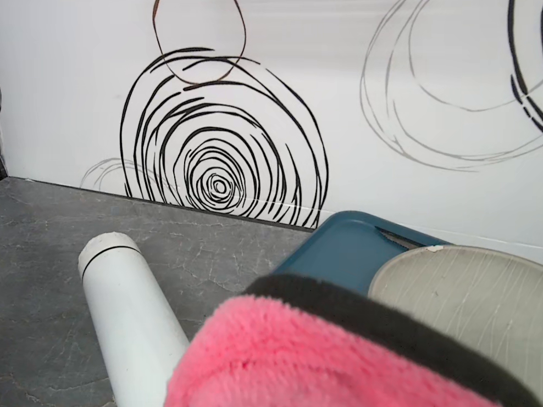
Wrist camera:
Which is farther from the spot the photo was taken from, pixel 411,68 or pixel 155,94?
Pixel 155,94.
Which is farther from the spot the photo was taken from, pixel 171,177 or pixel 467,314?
Pixel 171,177.
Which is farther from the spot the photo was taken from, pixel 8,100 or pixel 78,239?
Pixel 8,100.
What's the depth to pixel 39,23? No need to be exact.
0.50 m.
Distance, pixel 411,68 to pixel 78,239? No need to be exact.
0.43 m.
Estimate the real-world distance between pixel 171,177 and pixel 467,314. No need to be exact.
0.40 m.
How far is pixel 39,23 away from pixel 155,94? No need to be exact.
0.19 m.
